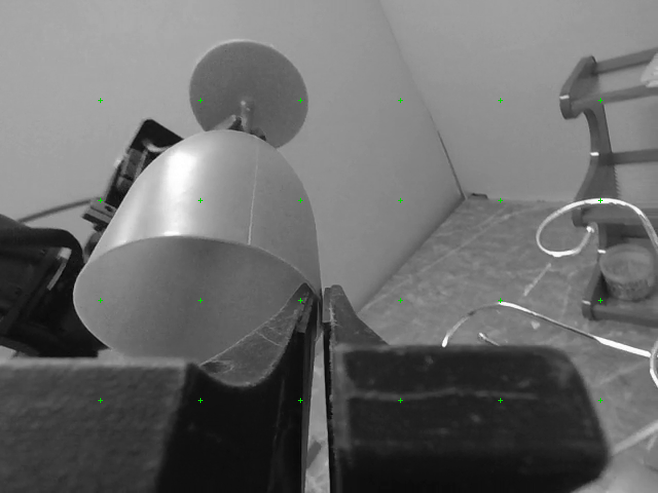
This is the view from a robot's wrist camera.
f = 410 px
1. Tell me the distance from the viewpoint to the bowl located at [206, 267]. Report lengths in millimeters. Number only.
144
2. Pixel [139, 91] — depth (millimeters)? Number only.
572
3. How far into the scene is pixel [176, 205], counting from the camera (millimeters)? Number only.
122
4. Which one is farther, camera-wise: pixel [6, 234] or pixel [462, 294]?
pixel [462, 294]
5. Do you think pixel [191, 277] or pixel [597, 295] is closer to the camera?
pixel [191, 277]
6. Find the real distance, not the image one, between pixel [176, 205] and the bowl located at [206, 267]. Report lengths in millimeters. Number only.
30
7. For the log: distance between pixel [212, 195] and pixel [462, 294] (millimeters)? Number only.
664
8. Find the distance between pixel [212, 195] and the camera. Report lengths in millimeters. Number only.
127
